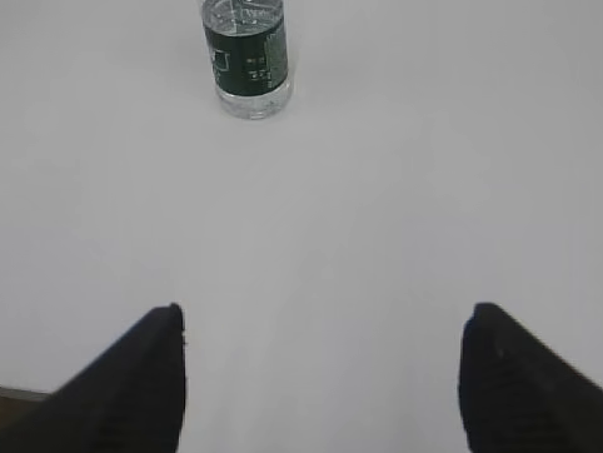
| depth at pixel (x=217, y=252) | 15 inches |
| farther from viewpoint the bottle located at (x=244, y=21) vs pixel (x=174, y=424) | The bottle located at (x=244, y=21) |
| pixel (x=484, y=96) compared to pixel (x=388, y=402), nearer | Pixel (x=388, y=402) |
